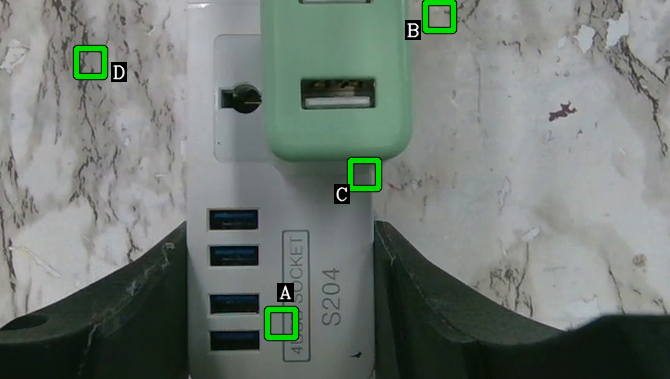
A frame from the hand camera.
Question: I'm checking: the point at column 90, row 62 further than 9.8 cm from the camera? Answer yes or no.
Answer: yes

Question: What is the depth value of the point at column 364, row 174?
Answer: 12.6 cm

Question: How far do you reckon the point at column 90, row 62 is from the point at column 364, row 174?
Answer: 10.2 cm

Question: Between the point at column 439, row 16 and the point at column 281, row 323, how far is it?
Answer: 10.9 cm

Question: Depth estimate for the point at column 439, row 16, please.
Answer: 15.8 cm

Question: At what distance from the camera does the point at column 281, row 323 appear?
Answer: 12.3 cm

